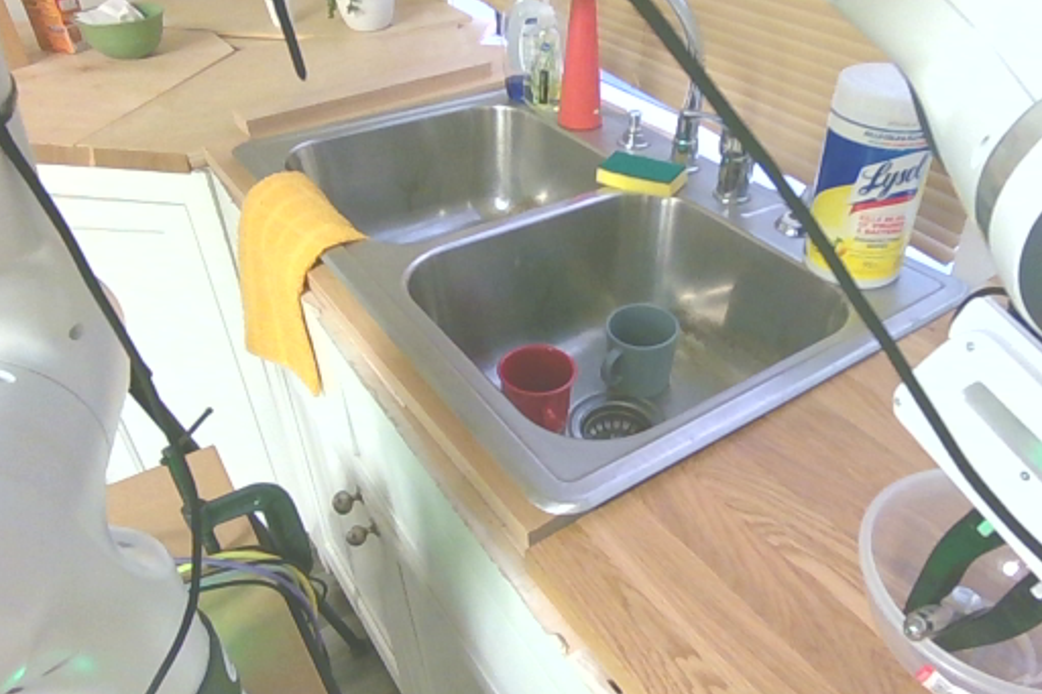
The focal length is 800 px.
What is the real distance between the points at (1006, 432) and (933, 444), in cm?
4.0
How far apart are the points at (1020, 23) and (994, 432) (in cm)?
18.9
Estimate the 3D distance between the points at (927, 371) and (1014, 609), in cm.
12.3
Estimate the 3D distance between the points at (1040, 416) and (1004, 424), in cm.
2.1
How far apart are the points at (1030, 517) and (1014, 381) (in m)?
0.065
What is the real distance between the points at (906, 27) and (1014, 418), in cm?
19.1
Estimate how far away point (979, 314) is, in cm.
40.2
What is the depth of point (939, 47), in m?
0.322
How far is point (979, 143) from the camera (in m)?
0.295
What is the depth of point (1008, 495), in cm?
38.3
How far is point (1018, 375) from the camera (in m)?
0.373
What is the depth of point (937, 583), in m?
0.430
